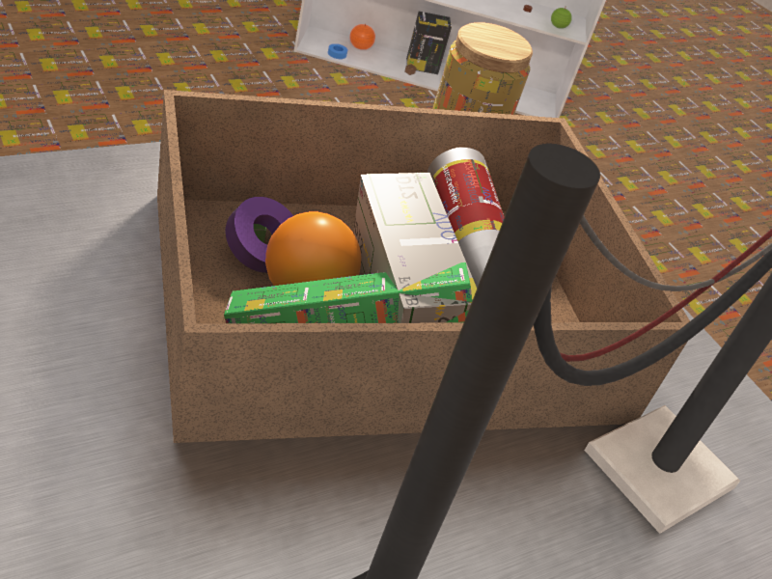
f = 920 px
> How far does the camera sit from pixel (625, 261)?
roughly 81.6 centimetres
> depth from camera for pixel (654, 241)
roughly 247.9 centimetres
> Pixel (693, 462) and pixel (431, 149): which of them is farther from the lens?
pixel (431, 149)
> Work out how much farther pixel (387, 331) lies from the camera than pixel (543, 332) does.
roughly 20.6 centimetres
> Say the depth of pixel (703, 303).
roughly 232.4 centimetres
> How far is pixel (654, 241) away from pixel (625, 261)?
roughly 174.3 centimetres
